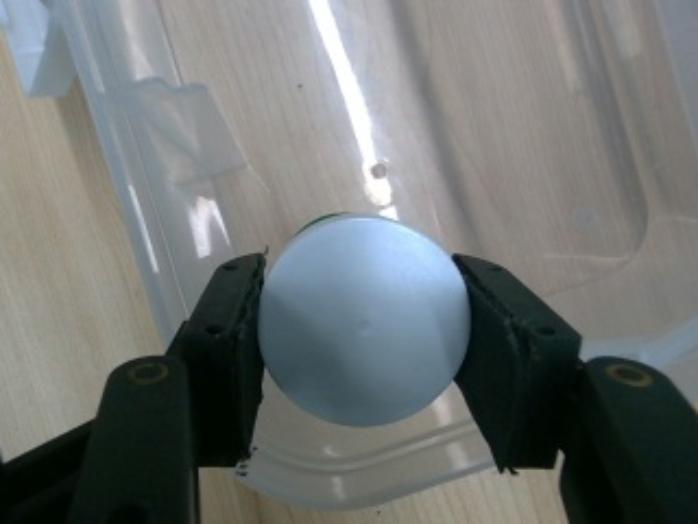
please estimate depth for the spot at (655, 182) around 0.216 m
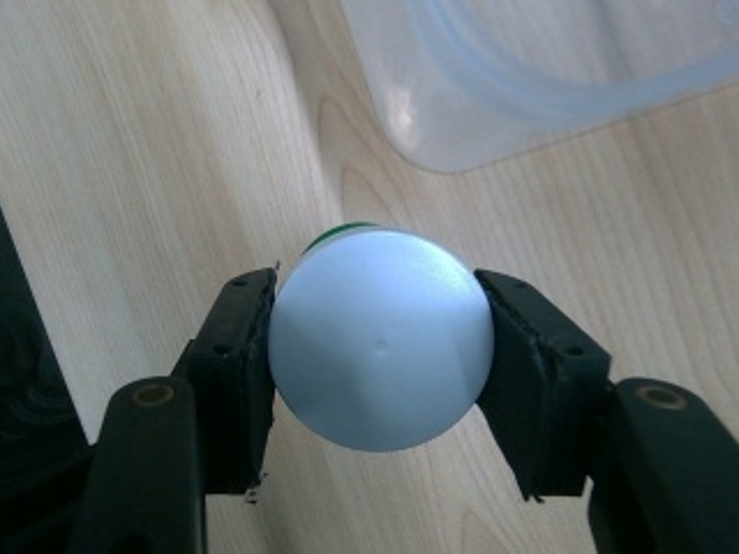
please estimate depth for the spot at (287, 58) around 0.194 m
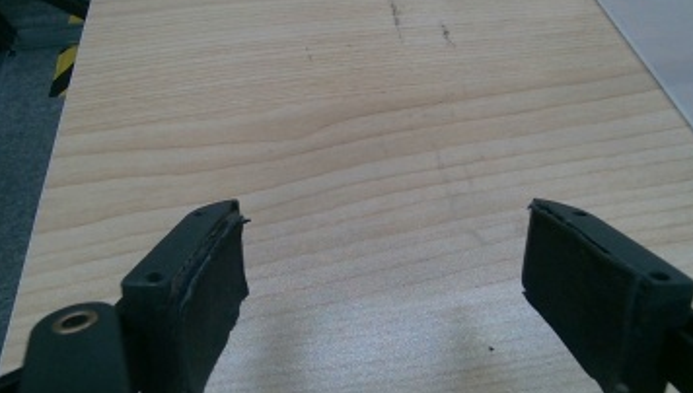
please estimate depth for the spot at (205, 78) around 0.187 m
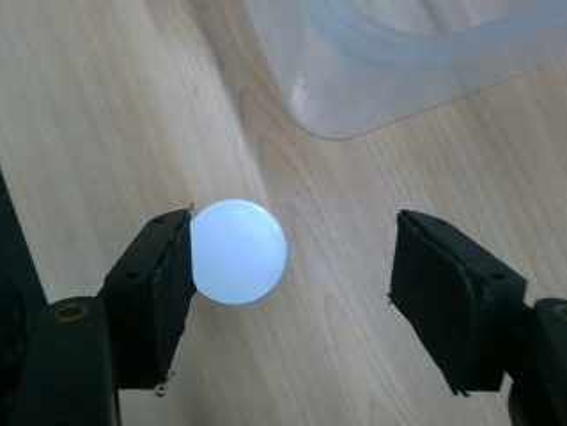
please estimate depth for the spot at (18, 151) around 0.192 m
